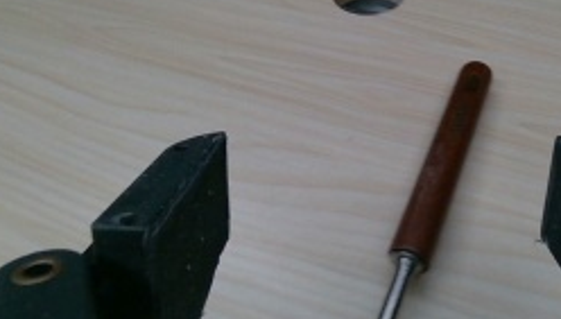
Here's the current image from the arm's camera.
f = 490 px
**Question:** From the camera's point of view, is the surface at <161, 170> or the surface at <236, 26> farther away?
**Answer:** surface at <236, 26>

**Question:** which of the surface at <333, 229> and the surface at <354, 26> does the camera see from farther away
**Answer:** surface at <354, 26>

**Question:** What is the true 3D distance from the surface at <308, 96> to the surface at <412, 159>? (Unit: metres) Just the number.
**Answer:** 0.071

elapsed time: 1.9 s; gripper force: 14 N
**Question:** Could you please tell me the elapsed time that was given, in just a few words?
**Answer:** 1.9 s elapsed

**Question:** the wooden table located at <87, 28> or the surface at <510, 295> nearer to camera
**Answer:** surface at <510, 295>

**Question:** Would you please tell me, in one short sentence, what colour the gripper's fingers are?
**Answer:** The gripper's fingers are black.

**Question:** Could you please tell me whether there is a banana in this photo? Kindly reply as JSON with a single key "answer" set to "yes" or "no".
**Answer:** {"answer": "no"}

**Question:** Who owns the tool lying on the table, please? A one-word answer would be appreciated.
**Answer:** Unknown

